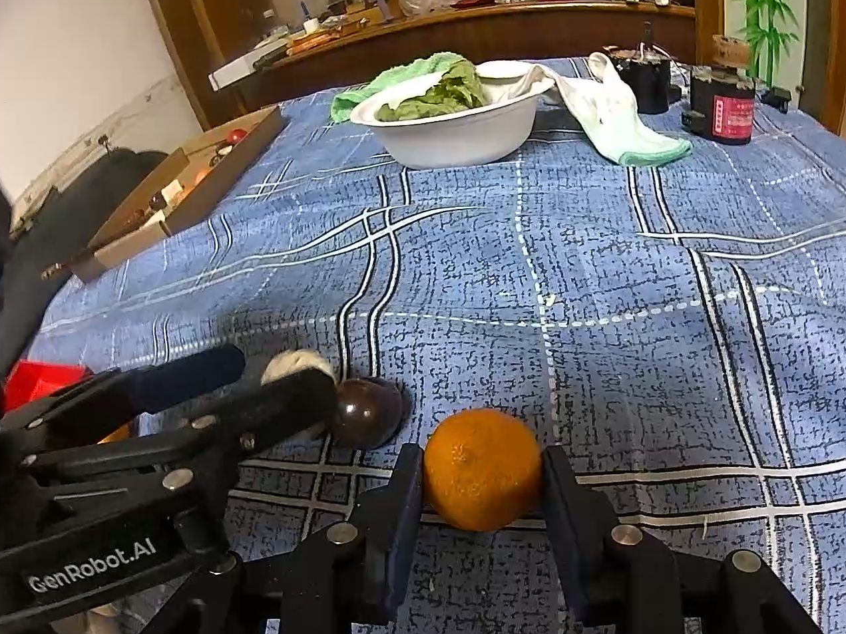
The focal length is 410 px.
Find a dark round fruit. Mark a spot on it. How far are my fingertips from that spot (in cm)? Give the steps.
Where the fingertips would meet: at (480, 462), depth ~ 12.9 cm
Dark round fruit: at (367, 414), depth ~ 13.3 cm
Ahead = object depth - fingertip depth = 13.3 - 12.9 = 0.4 cm
Right of the fingertips ~ -3.8 cm
Down from the fingertips ~ -1.5 cm
Straight-line distance = sqrt(ahead**2 + right**2 + down**2) = sqrt(0.4**2 + (-3.8)**2 + (-1.5)**2) = 4.1 cm
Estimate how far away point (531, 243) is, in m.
0.173
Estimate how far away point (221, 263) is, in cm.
26.0
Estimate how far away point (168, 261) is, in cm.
28.5
